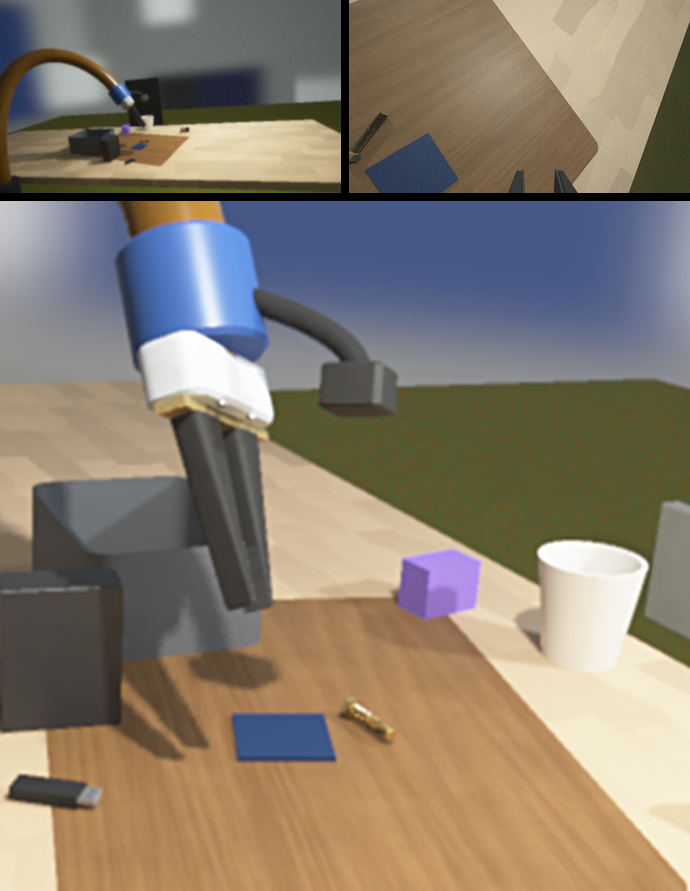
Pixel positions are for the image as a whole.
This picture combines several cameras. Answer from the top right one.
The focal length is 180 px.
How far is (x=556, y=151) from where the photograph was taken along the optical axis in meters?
0.231

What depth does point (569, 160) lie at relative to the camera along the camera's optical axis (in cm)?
23.6

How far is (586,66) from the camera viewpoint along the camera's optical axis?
10.68 inches

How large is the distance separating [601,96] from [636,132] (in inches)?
3.33

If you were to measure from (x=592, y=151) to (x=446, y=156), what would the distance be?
7.46 inches

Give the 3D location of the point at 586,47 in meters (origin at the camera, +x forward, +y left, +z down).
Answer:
(0.277, -0.102, -0.076)

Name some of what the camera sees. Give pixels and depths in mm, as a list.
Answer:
- bolt (364, 138): 159 mm
- tile (413, 170): 173 mm

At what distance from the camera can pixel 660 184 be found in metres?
1.347

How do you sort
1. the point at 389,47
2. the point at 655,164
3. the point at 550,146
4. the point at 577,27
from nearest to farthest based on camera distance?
the point at 389,47
the point at 550,146
the point at 577,27
the point at 655,164

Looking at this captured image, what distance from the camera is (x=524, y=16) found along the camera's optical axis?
0.811 ft

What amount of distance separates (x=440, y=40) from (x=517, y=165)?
6.57 inches

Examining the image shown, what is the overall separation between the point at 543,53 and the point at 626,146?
0.189m

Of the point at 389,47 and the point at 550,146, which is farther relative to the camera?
the point at 550,146

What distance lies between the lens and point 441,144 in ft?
0.614

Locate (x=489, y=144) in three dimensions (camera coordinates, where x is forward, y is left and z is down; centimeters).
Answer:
(20.4, 3.4, 5.4)

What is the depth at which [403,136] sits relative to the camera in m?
0.177

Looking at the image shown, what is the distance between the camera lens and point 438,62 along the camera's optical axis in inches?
7.82

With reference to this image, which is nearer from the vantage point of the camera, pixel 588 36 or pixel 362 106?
pixel 362 106
